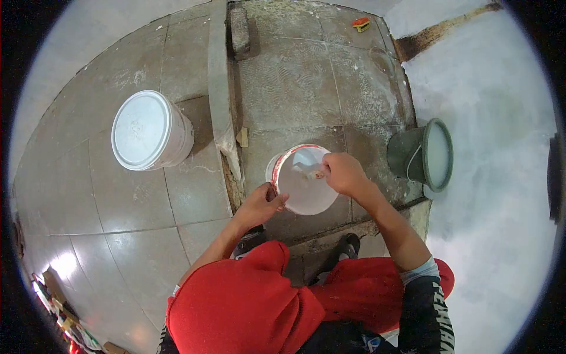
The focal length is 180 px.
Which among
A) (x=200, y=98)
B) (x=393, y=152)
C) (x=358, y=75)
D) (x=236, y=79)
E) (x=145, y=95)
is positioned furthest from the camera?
(x=393, y=152)

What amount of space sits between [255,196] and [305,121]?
35.9cm

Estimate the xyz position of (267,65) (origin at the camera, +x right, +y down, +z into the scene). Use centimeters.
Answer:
(-6.7, -41.2, 56.5)

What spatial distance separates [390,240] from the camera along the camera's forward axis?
0.292 m

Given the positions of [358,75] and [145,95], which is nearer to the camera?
[145,95]

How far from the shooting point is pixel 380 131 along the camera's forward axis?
0.706 metres

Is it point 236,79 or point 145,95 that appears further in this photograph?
point 236,79

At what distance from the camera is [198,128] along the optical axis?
0.496m

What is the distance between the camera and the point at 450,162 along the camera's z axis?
1.816 feet

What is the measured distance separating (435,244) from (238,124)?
1.117 metres

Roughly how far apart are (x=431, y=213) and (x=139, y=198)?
1.307 meters

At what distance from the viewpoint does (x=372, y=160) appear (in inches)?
27.73

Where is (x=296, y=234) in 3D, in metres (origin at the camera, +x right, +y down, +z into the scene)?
(0.039, 0.203, 0.637)

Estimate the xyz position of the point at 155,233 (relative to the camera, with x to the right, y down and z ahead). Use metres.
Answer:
(-0.448, 0.187, 0.486)

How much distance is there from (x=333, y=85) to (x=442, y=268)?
72.3cm

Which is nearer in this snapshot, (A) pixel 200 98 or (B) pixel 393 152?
(A) pixel 200 98

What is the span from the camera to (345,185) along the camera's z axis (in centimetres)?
34.5

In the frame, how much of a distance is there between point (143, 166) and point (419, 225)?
1.129 metres

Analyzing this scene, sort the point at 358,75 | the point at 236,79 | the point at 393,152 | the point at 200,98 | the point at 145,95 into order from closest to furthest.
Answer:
the point at 145,95
the point at 200,98
the point at 236,79
the point at 358,75
the point at 393,152

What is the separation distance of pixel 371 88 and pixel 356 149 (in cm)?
30.8

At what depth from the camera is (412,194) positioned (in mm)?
778

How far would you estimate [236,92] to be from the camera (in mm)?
550

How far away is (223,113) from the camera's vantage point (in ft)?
1.544
